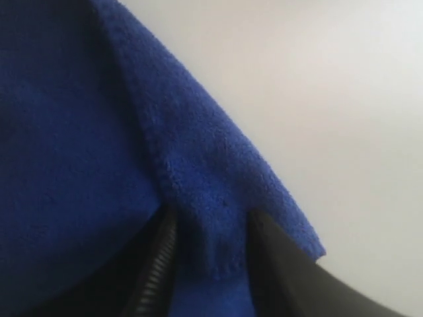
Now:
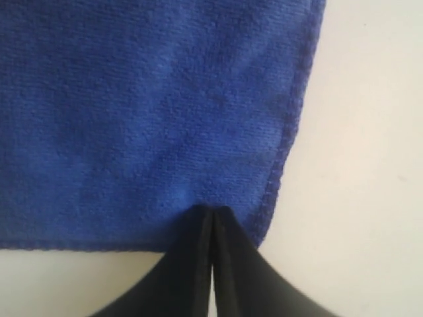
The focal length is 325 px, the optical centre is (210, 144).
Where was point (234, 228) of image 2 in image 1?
on the gripper
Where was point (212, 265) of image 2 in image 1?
on the gripper
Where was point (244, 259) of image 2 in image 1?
on the gripper
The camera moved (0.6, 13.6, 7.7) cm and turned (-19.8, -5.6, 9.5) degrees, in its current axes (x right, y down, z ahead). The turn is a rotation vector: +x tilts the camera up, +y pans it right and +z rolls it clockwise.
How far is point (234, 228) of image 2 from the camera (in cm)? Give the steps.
Same point in image 1: it moves with the camera, so can't triangulate
Depth by eye ≈ 9.7 cm
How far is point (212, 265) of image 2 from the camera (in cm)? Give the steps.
Same point in image 1: it moves with the camera, so can't triangulate
Depth by eye ≈ 9.9 cm
